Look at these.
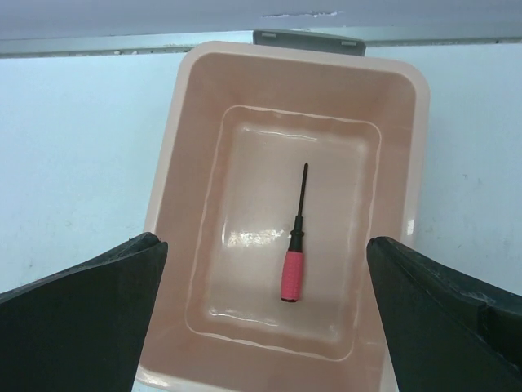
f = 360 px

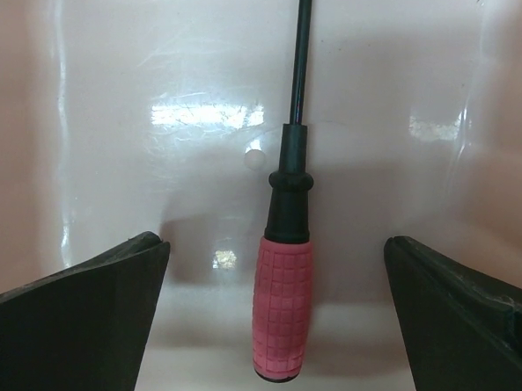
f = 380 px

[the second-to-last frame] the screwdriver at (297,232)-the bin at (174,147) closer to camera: the bin
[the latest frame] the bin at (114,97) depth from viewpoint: 14.2cm
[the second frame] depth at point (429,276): 10.5cm
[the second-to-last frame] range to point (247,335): 39.7cm
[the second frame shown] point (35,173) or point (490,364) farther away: point (35,173)
